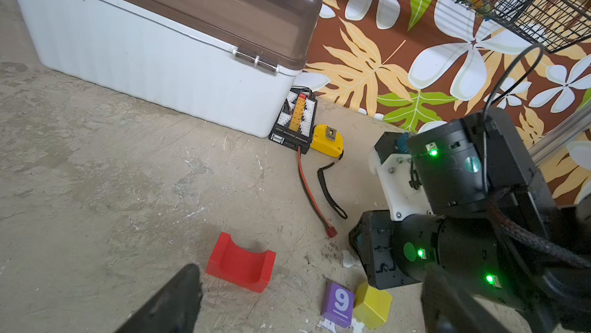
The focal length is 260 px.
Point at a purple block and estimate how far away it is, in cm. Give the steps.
Position in the image: (337, 308)
Edges: (323, 301), (353, 307)
Span in pixels = √((353 − 323)² + (307 − 301)²) = 31 px
True span ≈ 3.4 cm
Distance = focal length × true span ÷ span in pixels = 260 × 3.4 ÷ 31 = 28.5 cm
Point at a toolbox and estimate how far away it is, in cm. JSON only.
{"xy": [170, 6], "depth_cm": 27.8}
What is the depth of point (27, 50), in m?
0.345
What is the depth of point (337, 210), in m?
0.366
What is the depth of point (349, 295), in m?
0.282
